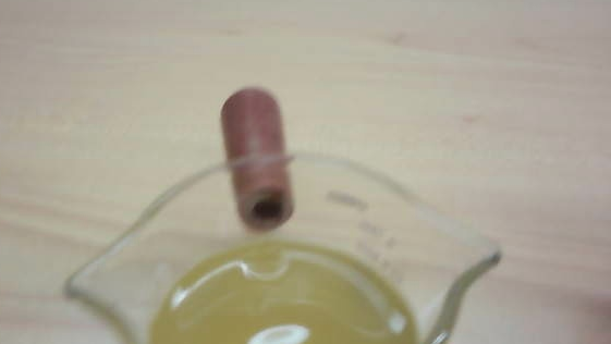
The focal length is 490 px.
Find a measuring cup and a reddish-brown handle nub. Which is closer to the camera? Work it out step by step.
Measuring cup: pixel (404, 240), depth ≈ 16.6 cm
Reddish-brown handle nub: pixel (252, 120), depth ≈ 13.6 cm
Depths: 13.6 < 16.6
Closer: reddish-brown handle nub
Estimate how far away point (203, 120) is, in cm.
22.1
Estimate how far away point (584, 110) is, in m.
0.22
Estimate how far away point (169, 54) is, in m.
0.27
